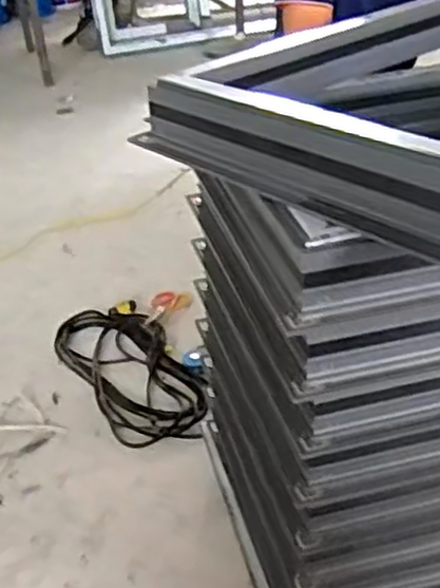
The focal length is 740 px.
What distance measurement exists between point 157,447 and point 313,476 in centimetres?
71.7

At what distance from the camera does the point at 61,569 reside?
1.26m

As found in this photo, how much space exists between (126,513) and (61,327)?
69.7cm

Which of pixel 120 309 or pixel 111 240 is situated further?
pixel 111 240

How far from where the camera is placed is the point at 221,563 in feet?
4.09

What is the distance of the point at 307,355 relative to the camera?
751 mm

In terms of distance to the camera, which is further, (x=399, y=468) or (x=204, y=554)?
(x=204, y=554)

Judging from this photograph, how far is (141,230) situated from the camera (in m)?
2.39

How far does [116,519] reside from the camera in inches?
53.09

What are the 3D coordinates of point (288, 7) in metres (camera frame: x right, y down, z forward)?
(0.136, -0.569, 1.532)

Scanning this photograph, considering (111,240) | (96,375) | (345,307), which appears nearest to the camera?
(345,307)

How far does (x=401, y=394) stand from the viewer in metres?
0.83

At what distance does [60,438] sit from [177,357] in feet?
1.14

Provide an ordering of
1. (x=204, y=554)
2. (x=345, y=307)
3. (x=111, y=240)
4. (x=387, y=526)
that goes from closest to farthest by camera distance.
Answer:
(x=345, y=307)
(x=387, y=526)
(x=204, y=554)
(x=111, y=240)

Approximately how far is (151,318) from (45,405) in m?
0.37

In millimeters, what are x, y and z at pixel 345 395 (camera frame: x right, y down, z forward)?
(134, 108, 790)

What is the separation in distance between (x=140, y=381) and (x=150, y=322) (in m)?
0.23

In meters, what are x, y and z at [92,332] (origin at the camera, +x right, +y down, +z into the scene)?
(-0.328, 0.098, 1.886)

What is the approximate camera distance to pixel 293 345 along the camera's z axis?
29.80 inches

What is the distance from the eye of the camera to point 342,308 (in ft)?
2.39

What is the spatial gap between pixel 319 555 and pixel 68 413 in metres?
0.88

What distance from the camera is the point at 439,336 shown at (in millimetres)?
800
